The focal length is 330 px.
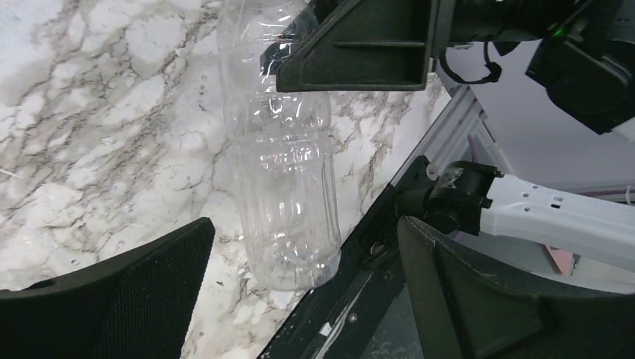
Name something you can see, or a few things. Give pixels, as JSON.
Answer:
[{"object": "bottle", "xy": [284, 172]}]

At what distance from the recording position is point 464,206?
37.8 cm

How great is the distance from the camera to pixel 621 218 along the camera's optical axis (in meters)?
0.308

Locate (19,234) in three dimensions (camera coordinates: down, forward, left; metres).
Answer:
(0.043, 0.270, 0.252)

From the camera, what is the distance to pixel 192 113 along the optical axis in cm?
35.7

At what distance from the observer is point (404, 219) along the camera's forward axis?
142 millimetres

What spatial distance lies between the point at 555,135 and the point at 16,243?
0.784m

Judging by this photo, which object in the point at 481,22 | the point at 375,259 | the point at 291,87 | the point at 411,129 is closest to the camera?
the point at 291,87

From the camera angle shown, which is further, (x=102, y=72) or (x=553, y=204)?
(x=553, y=204)

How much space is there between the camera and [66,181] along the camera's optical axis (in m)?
0.290

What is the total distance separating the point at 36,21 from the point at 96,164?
13.7cm

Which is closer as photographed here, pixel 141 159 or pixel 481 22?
pixel 481 22

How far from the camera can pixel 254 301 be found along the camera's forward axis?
0.373m

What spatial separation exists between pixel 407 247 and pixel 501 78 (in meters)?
0.583

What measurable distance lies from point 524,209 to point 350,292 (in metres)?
0.236

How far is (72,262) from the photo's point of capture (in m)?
0.287

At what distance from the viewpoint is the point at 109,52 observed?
0.319 m

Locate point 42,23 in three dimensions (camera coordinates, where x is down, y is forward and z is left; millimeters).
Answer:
(-146, 293, 253)
